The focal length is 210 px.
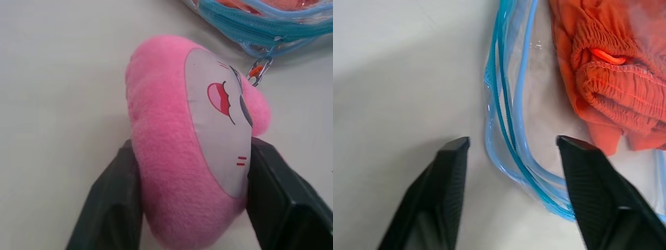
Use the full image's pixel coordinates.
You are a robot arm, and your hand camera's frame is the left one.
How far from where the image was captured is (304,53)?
0.178 metres

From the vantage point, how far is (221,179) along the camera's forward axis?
6.4cm

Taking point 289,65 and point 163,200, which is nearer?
point 163,200

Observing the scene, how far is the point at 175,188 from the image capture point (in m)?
0.062

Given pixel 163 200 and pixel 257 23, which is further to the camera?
pixel 257 23

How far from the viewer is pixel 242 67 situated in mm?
170

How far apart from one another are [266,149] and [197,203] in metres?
0.033

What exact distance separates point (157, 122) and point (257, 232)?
0.050 m

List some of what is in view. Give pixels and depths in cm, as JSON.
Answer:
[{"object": "toy", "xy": [171, 156], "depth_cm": 6.3}]

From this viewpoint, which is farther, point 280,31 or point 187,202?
point 280,31

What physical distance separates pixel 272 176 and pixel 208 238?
2.8 centimetres

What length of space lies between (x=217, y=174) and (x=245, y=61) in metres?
0.138

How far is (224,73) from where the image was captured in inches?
3.48

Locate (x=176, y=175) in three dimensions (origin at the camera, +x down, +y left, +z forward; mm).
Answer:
(15, -3, 63)

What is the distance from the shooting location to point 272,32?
6.16 inches

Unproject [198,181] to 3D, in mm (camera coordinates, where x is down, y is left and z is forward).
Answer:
(17, -10, 62)

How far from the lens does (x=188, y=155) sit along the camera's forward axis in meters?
0.063

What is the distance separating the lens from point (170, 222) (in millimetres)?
64
